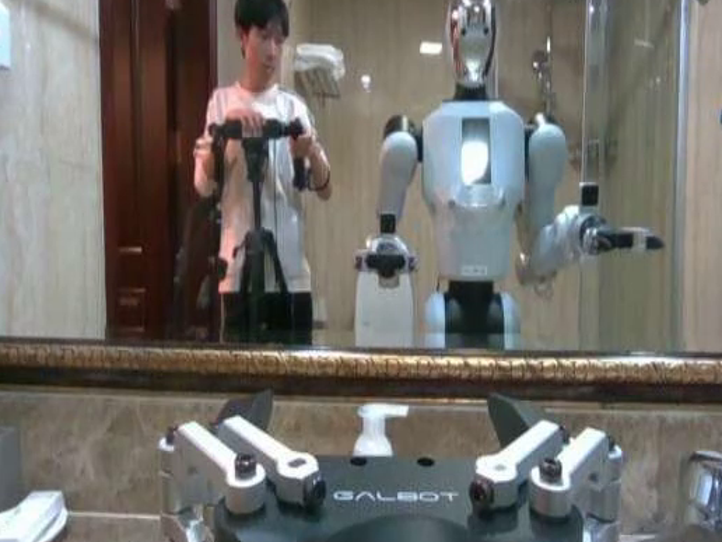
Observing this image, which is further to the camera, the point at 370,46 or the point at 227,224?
the point at 370,46

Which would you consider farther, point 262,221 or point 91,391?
point 262,221

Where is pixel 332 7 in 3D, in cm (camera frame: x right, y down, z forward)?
(-15.8, -104.9, 237.7)

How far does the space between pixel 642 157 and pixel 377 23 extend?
1.428 metres

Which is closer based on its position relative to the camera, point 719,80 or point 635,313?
point 719,80

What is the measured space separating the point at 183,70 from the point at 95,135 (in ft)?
2.436

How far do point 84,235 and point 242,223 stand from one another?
0.516 meters

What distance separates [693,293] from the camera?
203.7cm

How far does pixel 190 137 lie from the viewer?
1812mm

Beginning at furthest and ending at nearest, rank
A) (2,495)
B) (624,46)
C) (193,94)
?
(624,46), (193,94), (2,495)

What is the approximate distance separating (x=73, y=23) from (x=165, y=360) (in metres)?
0.816

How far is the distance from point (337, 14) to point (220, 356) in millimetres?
2111

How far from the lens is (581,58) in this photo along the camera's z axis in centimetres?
217.7

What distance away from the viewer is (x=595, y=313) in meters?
2.155

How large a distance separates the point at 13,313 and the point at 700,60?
98.76 inches

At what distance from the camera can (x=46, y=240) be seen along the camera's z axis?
38.72 inches

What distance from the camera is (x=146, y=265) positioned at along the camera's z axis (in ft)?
5.878

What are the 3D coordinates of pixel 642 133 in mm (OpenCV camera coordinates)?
(1384, -507, 2224)

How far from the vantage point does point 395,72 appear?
7.562 feet

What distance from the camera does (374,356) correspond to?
565mm

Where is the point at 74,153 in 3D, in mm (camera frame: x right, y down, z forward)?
(-679, -209, 1056)

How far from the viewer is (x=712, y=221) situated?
75.44 inches

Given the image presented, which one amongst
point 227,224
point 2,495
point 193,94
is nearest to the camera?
point 2,495
